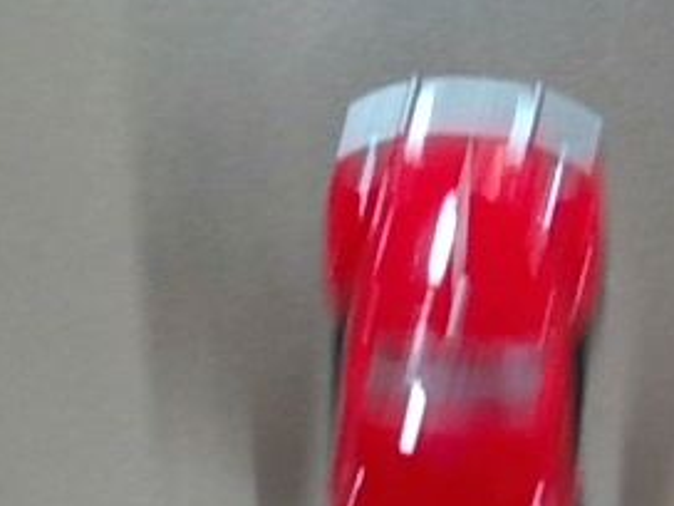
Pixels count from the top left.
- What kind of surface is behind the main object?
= A plain greyish-brown surface
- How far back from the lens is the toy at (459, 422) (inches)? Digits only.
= 5.2
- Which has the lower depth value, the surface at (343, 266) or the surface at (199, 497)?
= surface at (343, 266)
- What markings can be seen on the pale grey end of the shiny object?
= Two dark, narrow lines run across the pale grey end.
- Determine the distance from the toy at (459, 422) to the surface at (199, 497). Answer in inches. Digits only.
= 2.6
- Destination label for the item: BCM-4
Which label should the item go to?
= BCM-4
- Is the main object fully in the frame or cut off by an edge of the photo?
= It is cut off by the bottom edge of the photo.
